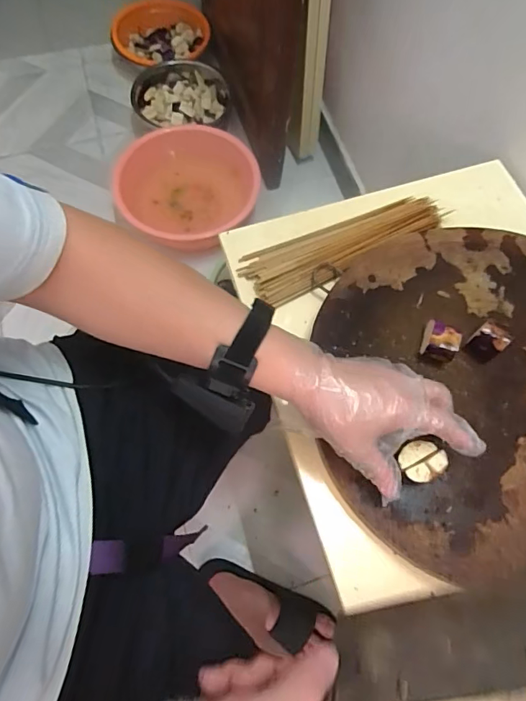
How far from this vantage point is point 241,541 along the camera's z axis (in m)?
0.942

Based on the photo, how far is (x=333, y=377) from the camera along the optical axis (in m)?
0.376

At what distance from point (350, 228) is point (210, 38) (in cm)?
109.0

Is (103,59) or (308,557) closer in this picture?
(308,557)

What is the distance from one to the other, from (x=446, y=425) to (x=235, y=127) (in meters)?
1.079

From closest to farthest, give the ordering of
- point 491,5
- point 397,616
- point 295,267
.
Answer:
point 397,616 < point 295,267 < point 491,5

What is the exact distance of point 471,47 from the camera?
2.910 ft

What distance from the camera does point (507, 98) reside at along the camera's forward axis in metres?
0.923

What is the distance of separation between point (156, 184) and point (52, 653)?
1.019 metres

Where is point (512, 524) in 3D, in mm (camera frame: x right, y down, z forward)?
(229, 157, 432)

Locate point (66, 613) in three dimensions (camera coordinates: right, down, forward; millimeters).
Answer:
(-149, 199, 377)

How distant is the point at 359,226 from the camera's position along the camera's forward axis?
1.877 ft

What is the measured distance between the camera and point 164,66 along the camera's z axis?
127.8 cm

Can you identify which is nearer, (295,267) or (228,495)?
(295,267)

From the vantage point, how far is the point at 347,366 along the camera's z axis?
39.3cm

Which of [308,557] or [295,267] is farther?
[308,557]

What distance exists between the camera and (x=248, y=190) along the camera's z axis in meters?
1.144

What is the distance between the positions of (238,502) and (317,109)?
101.3 centimetres

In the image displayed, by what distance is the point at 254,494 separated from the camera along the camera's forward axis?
3.181 ft

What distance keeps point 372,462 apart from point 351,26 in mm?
1148

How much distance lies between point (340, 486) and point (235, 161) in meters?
0.935

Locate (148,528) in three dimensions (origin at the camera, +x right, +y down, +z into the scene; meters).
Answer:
(-0.111, 0.171, 0.471)

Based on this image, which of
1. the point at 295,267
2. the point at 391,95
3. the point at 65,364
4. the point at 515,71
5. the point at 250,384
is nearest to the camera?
the point at 250,384
